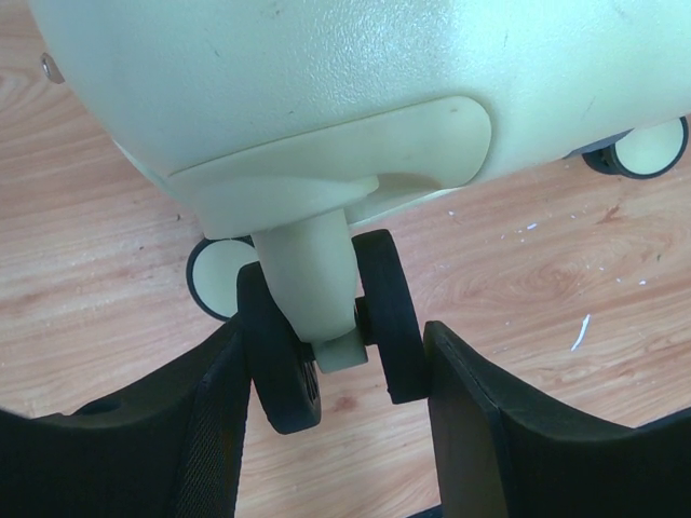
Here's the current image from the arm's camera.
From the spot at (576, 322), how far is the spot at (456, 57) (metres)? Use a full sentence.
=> Measured point to point, the spot at (576, 322) and the spot at (456, 57) are 0.343 m apart.
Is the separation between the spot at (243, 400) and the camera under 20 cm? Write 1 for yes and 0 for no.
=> 1
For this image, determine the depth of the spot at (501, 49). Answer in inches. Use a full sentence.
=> The spot at (501, 49) is at a depth of 4.1 in.
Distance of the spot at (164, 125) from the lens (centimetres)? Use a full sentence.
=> Looking through the camera, the spot at (164, 125) is about 9.8 cm away.
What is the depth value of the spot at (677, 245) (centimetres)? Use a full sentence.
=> Along the camera's viewing axis, the spot at (677, 245) is 39.8 cm out.
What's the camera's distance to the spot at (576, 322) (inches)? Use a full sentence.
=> The camera sees the spot at (576, 322) at a depth of 15.2 in.
